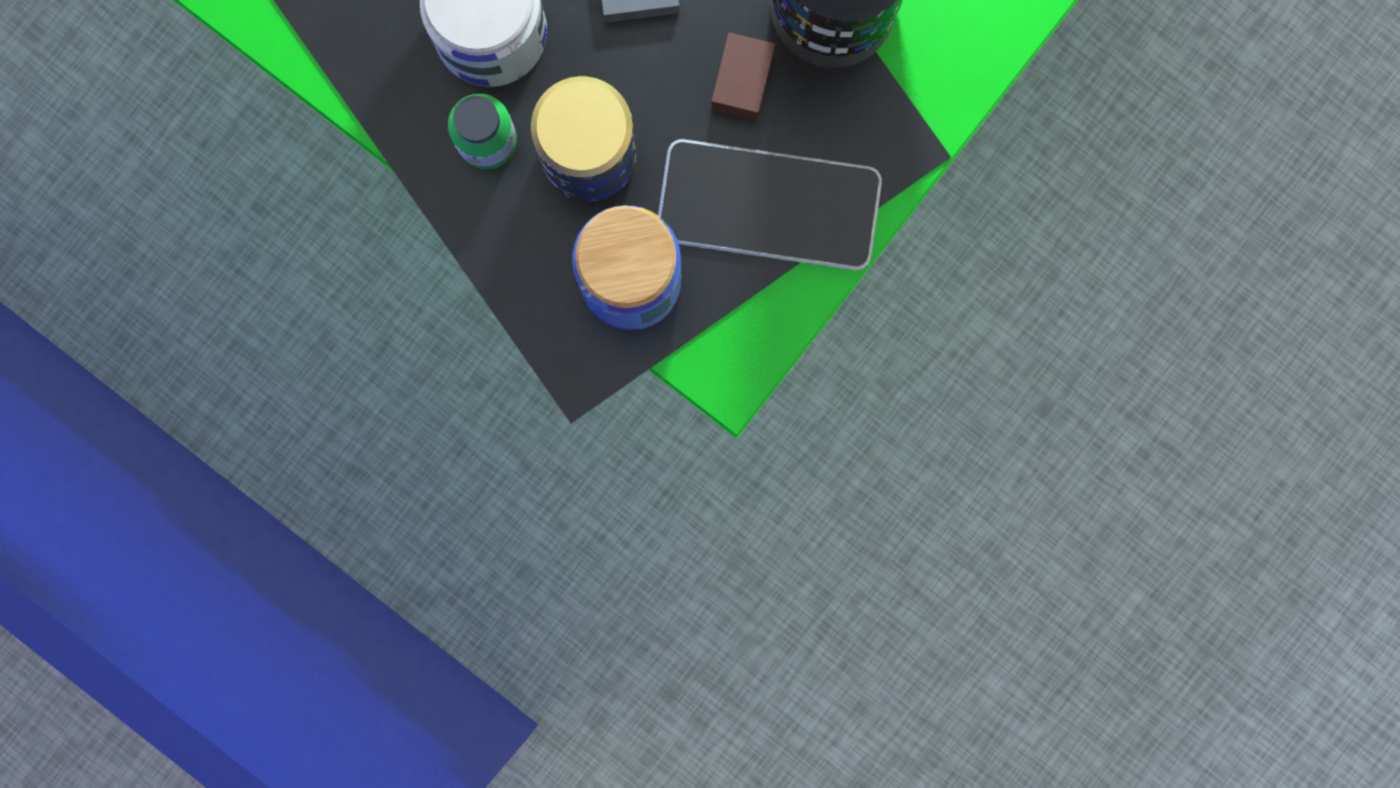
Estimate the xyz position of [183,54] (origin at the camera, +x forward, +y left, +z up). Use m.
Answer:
(2.503, 0.521, 0.342)

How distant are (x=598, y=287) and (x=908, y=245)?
962mm

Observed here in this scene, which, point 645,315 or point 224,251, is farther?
point 224,251

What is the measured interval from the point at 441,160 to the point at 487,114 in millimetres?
96

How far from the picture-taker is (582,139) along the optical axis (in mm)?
1609

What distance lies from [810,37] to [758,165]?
0.357ft

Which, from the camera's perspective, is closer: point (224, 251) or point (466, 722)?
point (466, 722)

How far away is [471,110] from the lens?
1.65 m

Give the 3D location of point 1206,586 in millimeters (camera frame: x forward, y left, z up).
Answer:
(2474, -505, -192)

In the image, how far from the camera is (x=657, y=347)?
5.652 ft

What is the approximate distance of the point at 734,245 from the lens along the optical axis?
171.9 cm

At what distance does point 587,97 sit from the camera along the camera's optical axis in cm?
161.0

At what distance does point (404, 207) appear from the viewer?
2.50m

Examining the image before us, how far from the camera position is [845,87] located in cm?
173.5

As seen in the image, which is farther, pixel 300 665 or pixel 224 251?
pixel 224 251

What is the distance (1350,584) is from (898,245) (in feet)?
1.85

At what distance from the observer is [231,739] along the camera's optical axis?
1.32 meters
